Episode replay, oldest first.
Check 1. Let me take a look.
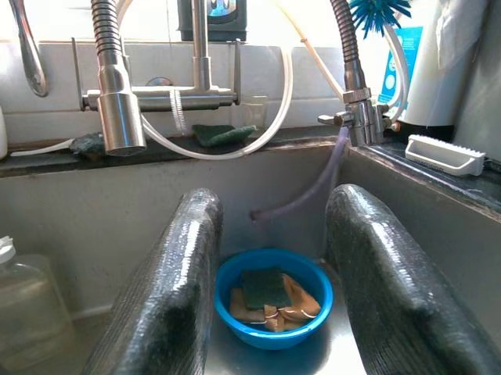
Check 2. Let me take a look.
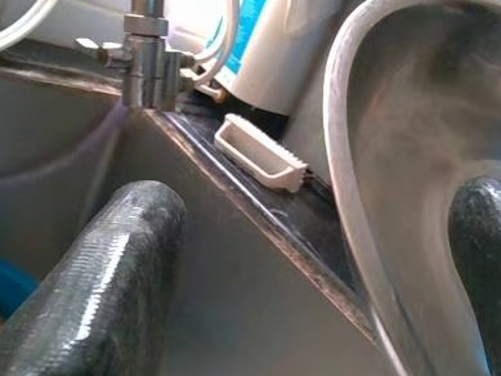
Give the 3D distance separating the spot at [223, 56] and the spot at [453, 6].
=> The distance is about 211mm.
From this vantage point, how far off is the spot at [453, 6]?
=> The depth is 163mm.
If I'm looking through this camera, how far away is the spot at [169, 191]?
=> Somewhere near 98mm.
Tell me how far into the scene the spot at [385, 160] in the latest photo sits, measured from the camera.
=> Its depth is about 154mm.
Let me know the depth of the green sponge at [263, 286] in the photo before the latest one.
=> The depth is 446mm.
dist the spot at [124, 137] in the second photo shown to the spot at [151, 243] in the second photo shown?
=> Around 397mm.
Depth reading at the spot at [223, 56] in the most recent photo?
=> That's 354mm.
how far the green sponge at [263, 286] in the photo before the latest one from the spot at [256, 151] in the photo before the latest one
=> It's about 195mm.
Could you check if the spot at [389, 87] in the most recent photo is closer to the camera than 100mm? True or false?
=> false
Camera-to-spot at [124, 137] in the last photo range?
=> The spot at [124, 137] in the last photo sits about 460mm away.
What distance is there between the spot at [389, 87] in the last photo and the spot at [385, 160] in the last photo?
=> It's about 25mm.
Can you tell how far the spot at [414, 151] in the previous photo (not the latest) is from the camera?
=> That's 369mm.
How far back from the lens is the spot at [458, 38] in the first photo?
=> Close to 345mm.
